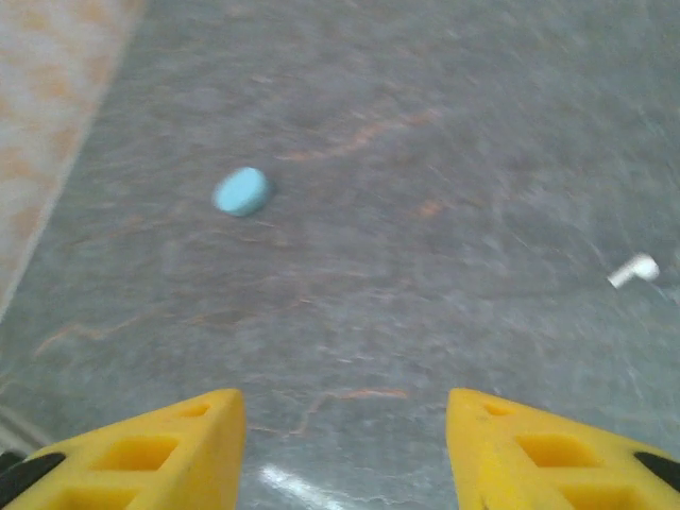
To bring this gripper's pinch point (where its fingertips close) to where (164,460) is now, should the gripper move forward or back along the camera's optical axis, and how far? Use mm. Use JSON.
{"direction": "back", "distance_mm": 27}

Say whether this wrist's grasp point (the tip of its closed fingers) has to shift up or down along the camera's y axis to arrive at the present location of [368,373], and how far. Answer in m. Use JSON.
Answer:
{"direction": "down", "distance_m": 0.074}

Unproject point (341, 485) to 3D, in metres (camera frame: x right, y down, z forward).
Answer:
(-0.002, 0.200, 0.353)

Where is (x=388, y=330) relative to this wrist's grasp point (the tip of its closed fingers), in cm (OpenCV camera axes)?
(3.9, 3.6, 28.2)

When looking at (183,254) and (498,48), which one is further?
(183,254)

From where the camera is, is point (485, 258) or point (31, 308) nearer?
point (485, 258)

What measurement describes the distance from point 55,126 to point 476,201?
672mm

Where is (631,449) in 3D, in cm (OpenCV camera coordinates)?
(4.5, 3.1, 6.4)

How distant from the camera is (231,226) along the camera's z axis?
473 mm

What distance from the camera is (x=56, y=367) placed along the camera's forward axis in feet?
1.687

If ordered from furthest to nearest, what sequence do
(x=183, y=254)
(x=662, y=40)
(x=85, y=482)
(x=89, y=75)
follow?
(x=89, y=75), (x=183, y=254), (x=662, y=40), (x=85, y=482)

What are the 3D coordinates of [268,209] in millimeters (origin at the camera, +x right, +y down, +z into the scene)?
(-84, -46, 460)

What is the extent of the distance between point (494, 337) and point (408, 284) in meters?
0.086

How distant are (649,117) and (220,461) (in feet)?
1.361

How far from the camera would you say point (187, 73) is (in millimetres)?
576

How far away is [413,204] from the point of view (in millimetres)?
399

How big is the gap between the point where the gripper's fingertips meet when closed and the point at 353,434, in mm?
296

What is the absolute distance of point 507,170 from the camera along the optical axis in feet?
1.232

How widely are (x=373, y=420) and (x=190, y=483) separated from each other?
0.319 metres

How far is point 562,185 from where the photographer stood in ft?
1.162

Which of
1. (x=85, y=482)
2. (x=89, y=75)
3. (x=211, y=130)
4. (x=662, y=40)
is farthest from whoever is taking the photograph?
(x=89, y=75)

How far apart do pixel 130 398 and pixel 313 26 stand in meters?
0.491

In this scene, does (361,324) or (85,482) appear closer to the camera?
(85,482)

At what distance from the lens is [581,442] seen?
0.221 ft

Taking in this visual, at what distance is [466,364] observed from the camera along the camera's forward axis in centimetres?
34.3

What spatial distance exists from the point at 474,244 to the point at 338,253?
130 millimetres

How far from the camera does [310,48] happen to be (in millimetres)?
504
